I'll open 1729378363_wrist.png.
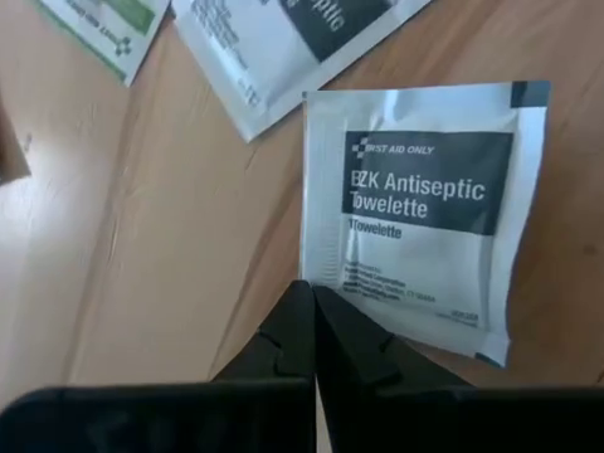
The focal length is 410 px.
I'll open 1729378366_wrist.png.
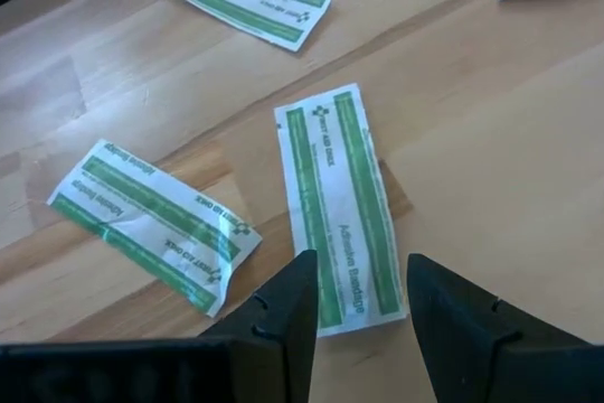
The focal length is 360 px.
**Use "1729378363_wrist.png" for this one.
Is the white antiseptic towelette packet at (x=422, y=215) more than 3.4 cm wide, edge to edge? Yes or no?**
Yes

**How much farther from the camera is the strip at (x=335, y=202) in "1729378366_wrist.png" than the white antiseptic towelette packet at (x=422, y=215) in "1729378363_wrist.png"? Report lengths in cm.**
3.6 cm

